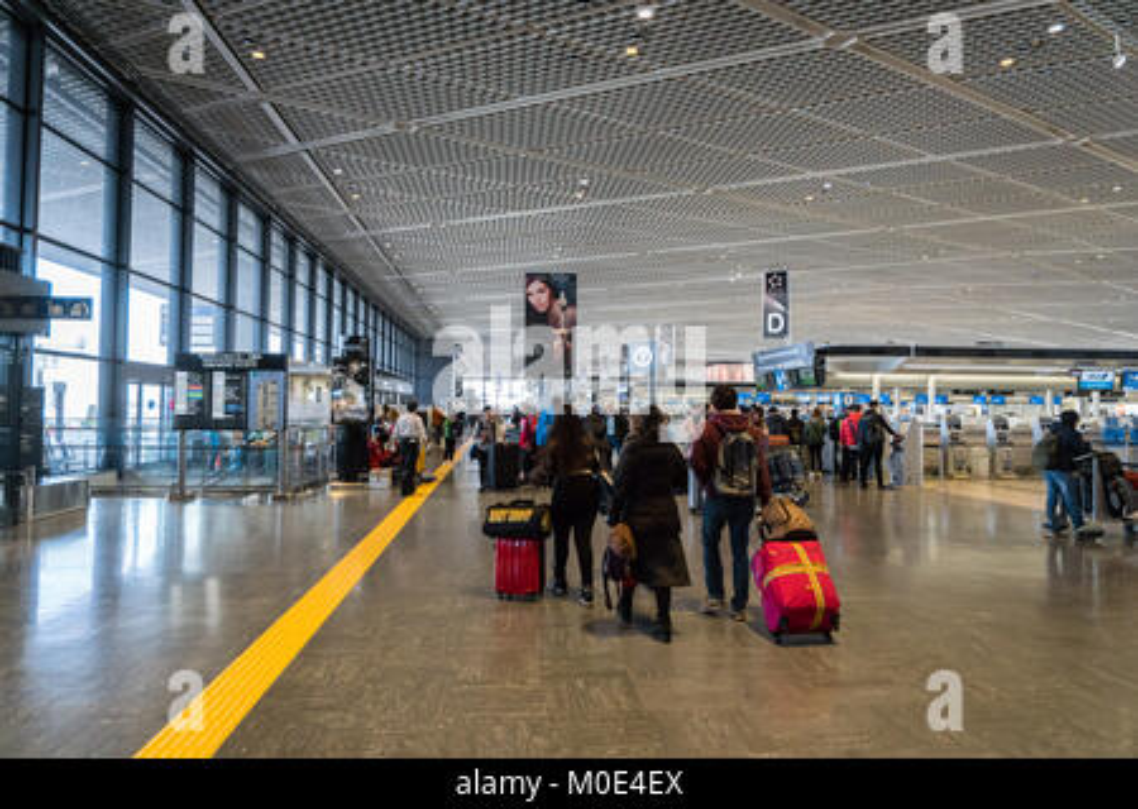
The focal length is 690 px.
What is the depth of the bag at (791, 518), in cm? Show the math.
Opposite edges: (757, 525), (815, 525)
Real size ≈ 36.2 cm
Size in the image = 815 - 757 = 58 px
Depth = focal length * real size / size in the image = 690 * 36.2 / 58 = 430.7 cm
